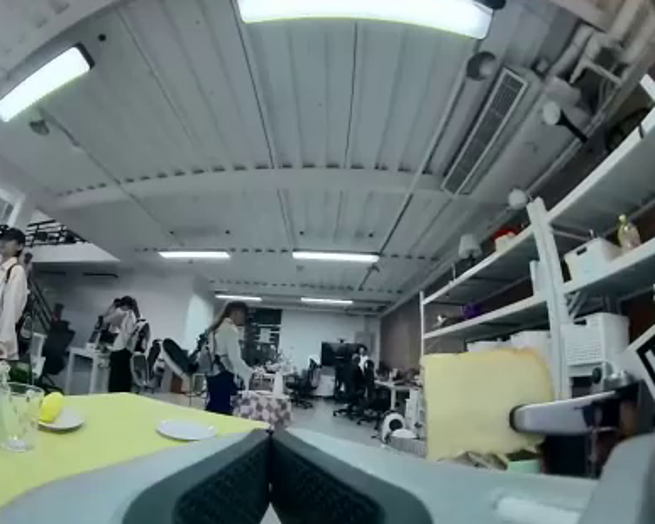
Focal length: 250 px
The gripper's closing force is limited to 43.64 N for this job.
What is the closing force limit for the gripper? 43.64 N
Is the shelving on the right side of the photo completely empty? No, there are white baskets and other items on it.
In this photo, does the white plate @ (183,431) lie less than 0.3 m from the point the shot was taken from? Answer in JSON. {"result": false}
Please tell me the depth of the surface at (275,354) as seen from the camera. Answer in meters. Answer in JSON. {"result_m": 4.88}
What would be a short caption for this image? Gripper's view of a busy workspace
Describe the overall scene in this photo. A wide-angle view shows a large indoor workspace with a white ribbed ceiling and long bright lights. Several people stand among tables and office chairs, with white shelving on the right. In the foreground, dark gripper fingers sit at the bottom edge near a table with a yellow-green surface holding plates and a glass.
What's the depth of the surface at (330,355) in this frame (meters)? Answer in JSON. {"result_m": 4.93}
